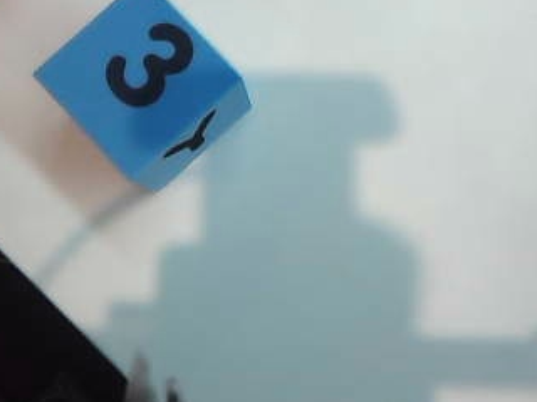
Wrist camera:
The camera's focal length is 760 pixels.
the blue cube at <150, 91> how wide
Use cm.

6.2 cm

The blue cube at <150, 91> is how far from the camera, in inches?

9.9 in

